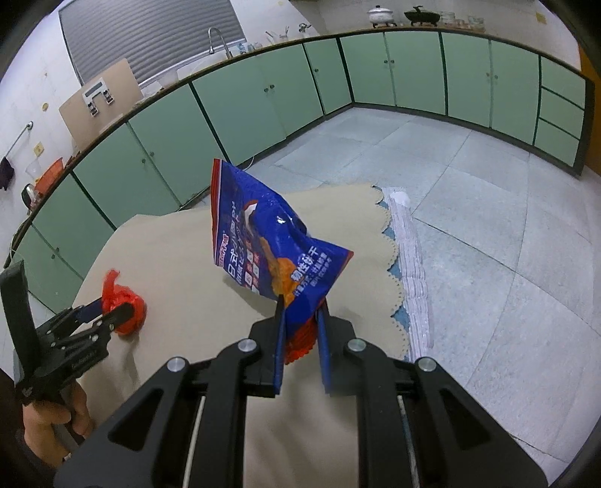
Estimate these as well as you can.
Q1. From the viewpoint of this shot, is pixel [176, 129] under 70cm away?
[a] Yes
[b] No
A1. [b]

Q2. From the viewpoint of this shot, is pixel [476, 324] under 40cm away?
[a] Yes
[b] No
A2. [b]

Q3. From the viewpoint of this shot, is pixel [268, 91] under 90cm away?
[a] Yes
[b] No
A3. [b]

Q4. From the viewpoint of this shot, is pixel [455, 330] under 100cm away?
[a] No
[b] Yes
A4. [b]

